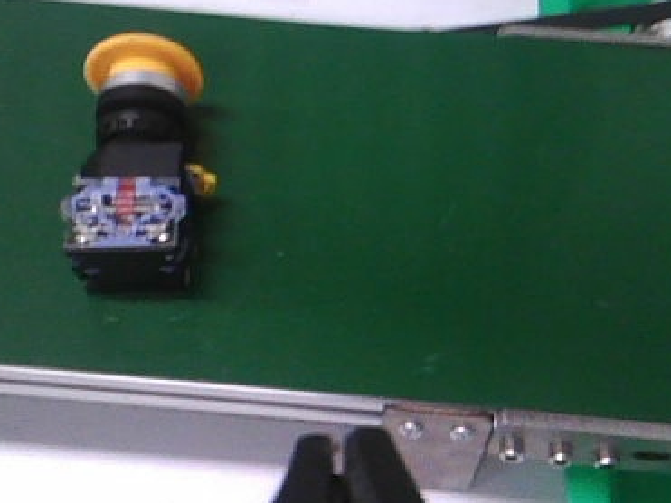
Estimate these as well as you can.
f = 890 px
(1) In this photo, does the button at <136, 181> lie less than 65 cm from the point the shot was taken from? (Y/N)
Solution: Y.
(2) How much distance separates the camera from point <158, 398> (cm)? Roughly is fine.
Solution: 27 cm.
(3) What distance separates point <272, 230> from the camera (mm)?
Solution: 292 mm.
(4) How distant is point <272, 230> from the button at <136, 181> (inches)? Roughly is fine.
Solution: 2 in.
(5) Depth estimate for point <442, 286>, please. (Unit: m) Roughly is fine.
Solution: 0.28 m.
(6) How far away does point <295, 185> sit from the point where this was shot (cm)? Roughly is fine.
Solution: 30 cm.
